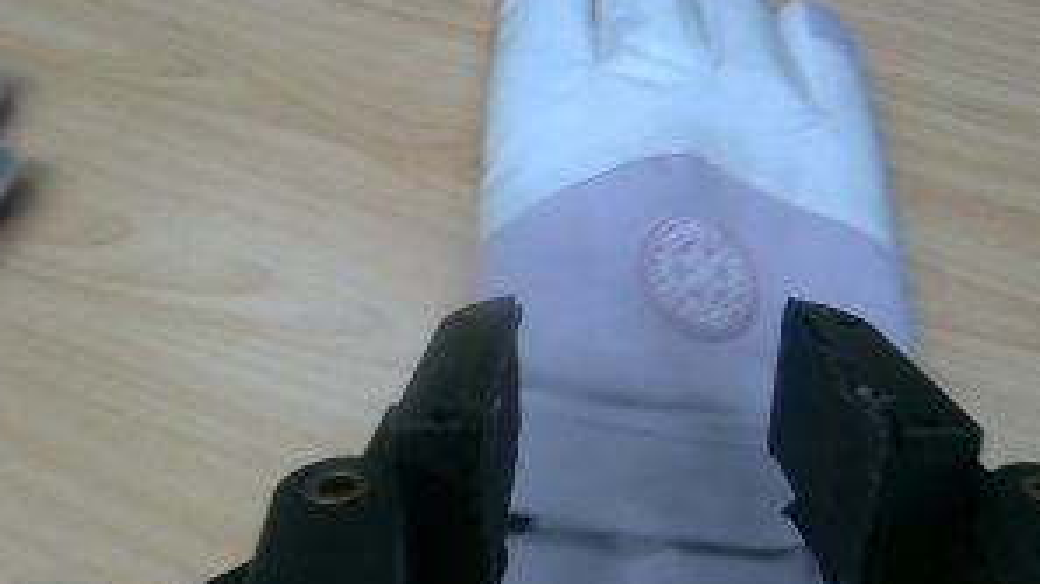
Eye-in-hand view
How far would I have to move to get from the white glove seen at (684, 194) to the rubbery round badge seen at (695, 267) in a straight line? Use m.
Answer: Around 0.020 meters, point to point.
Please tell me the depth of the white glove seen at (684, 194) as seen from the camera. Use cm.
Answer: Somewhere near 18.7 centimeters.
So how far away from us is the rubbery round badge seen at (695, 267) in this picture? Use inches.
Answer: Maybe 7.1 inches.
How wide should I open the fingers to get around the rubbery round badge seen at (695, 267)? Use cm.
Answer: It's about 3.0 centimeters across.
